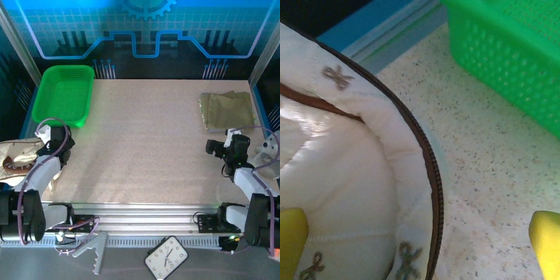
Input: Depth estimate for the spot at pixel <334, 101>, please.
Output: approx. 8.3 cm
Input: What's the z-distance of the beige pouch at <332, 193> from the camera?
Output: approx. 8.8 cm
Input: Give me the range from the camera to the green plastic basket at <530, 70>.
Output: approx. 16.1 cm
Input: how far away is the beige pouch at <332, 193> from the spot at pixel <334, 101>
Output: approx. 3.6 cm
